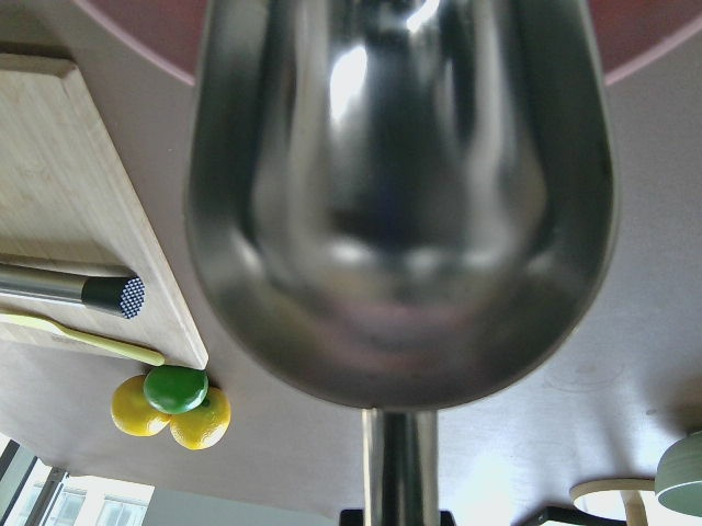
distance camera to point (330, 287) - 9.9 cm
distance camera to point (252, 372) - 53.4 cm
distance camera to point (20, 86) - 26.3 cm
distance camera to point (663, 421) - 48.3 cm
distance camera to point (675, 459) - 47.5 cm
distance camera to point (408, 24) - 10.0 cm
